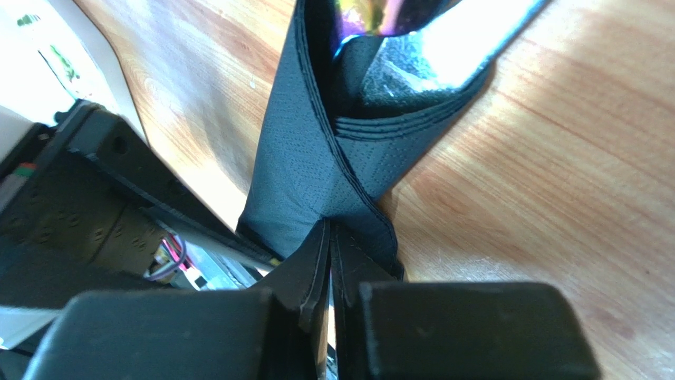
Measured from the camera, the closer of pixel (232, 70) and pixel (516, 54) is pixel (516, 54).
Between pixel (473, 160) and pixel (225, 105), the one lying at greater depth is pixel (225, 105).
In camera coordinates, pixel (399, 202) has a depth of 11.1 cm.
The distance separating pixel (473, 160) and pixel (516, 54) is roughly 2.6 cm.
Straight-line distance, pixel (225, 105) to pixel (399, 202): 10.2 cm.
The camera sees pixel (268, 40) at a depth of 11.0 cm.
